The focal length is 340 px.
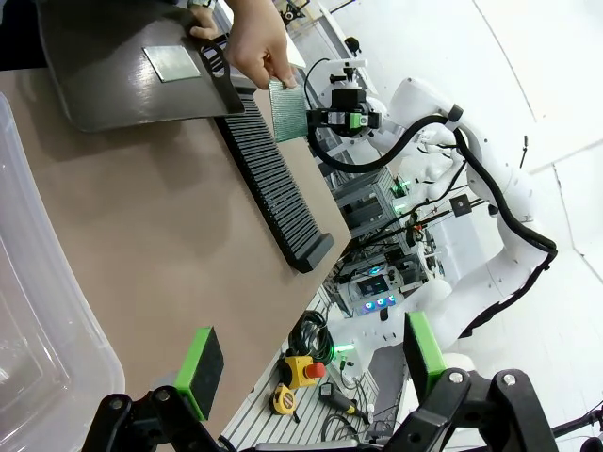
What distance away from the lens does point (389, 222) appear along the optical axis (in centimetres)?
220.2

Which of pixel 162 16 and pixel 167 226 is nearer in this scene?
pixel 167 226

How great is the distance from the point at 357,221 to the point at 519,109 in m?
1.921

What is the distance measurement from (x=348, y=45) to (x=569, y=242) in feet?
9.661

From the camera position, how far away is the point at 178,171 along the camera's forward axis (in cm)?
55.4

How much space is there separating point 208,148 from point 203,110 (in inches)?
3.77

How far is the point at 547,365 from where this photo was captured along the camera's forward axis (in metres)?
1.732

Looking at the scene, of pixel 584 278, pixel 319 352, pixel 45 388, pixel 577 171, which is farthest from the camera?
pixel 577 171

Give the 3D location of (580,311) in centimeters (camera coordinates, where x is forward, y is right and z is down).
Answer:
(194.7, 215.5, 61.8)

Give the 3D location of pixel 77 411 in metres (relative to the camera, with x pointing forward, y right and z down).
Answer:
(0.273, -0.239, 0.193)

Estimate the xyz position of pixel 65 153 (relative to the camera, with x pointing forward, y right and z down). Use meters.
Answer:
(0.371, -0.314, -0.103)

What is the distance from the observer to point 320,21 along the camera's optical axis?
2.533 m

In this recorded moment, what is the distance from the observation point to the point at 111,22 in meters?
0.448

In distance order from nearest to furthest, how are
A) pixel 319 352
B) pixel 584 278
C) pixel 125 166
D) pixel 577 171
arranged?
pixel 125 166 < pixel 319 352 < pixel 584 278 < pixel 577 171

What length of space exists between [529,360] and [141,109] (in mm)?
2578

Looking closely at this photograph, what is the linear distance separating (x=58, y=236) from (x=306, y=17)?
291.2cm

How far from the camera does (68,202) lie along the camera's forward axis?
0.358m

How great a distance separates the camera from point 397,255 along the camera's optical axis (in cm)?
247.7

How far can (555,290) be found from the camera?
237.8 centimetres

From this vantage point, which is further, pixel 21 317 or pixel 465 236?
pixel 465 236

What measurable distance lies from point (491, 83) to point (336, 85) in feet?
9.241

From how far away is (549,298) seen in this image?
2341 millimetres

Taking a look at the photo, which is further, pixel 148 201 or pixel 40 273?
pixel 148 201
